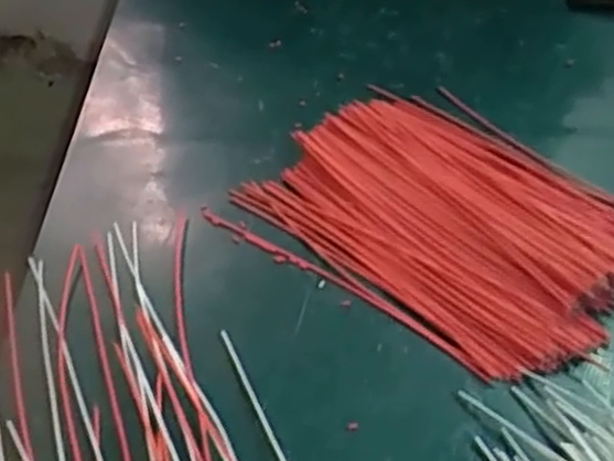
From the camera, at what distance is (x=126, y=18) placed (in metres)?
0.484

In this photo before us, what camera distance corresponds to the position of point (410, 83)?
431mm

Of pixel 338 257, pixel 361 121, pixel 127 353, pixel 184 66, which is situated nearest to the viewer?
pixel 127 353

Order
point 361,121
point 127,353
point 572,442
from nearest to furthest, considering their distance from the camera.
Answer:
point 572,442
point 127,353
point 361,121

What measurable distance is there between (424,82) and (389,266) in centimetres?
13.7

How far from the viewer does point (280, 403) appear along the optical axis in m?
0.296

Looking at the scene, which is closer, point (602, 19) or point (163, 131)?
point (163, 131)

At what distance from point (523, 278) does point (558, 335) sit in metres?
0.027

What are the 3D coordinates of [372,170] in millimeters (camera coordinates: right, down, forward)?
(29, -27, 365)

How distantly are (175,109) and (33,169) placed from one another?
3.393ft

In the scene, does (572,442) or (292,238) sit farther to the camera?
(292,238)

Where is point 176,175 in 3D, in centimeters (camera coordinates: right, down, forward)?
(-6.1, -2.6, 38.7)

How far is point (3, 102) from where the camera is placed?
1.630 metres

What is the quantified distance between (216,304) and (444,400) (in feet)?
0.316

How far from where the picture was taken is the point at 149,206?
372mm

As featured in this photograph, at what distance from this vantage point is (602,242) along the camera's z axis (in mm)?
327

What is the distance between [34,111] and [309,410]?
58.48 inches

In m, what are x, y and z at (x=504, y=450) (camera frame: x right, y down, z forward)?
(0.068, 0.075, 0.282)

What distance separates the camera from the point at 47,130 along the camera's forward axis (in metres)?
1.645

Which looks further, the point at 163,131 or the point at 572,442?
the point at 163,131

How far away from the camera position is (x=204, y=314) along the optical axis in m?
0.325

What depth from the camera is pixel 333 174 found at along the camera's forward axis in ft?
1.201

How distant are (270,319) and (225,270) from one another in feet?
0.107
